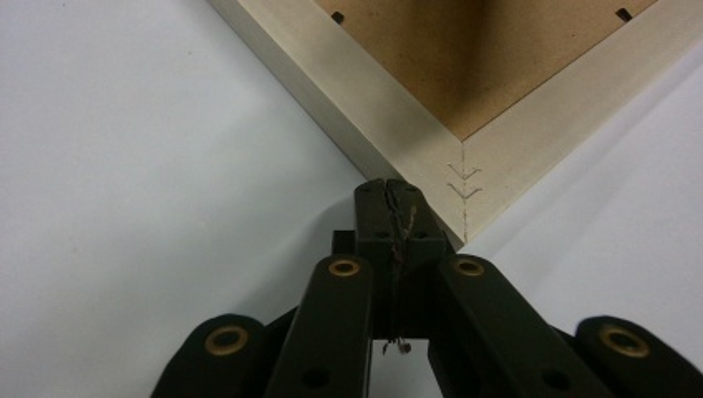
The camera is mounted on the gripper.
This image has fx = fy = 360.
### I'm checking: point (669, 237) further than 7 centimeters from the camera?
Yep.

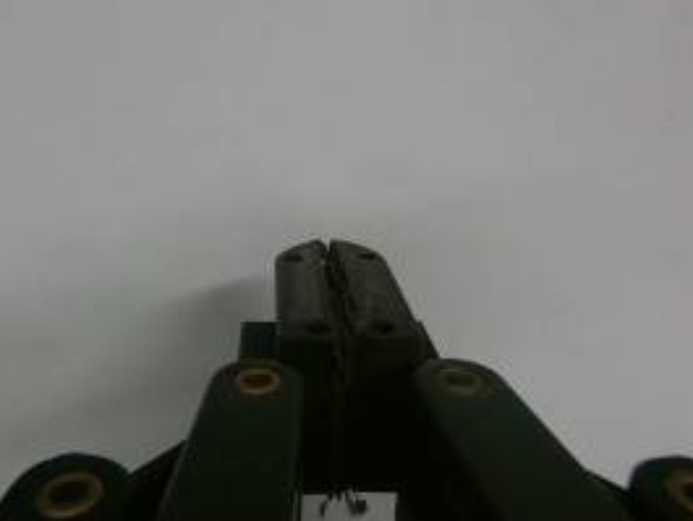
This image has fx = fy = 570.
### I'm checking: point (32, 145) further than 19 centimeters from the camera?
Nope.

